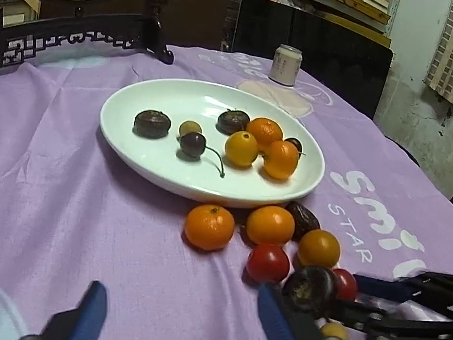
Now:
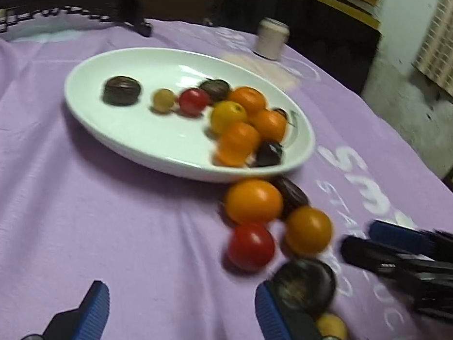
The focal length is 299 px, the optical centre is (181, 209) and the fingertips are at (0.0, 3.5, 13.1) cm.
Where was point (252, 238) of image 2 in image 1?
[269, 257]
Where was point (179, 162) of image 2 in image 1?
[204, 190]
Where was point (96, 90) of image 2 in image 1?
[128, 123]
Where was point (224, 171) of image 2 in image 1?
[243, 198]
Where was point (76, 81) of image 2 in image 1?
[109, 113]
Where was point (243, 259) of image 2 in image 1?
[261, 275]
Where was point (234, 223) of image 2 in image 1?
[254, 244]
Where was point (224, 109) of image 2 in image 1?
[242, 140]
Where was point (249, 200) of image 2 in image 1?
[266, 223]
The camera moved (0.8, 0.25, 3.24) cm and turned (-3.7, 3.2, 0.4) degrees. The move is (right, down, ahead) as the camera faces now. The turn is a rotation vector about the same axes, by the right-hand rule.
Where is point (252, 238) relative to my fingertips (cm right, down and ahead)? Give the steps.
Match in image 1: (269, 257)
Lens distortion: small
Without the rotation = (269, 257) rotated by (3.7, -3.2, -0.4) degrees = (251, 236)
Disparity in y = 236 - 238 = -2 px, too small to triangulate
Depth ≈ 17.8 cm
Right of the camera ≈ 4.4 cm
Down from the camera ≈ 1.8 cm
Offset = (right, down, depth) - fingertips = (4.4, 1.8, 17.8) - (0.0, 3.5, 13.1) = (4.4, -1.7, 4.7) cm
Between the fingers? no
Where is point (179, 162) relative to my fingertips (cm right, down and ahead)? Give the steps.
Match in image 1: (204, 190)
Lens distortion: too large to triangulate
Depth ≈ 19.7 cm
Right of the camera = (x - centre x) × depth / focal length = (179 - 181) × 19.7 / 299 = -0.1 cm
Down from the camera = (y - centre y) × depth / focal length = (162 - 209) × 19.7 / 299 = -3.1 cm
Offset = (right, down, depth) - fingertips = (-0.1, -3.1, 19.7) - (0.0, 3.5, 13.1) = (-0.1, -6.6, 6.6) cm
Between the fingers? no
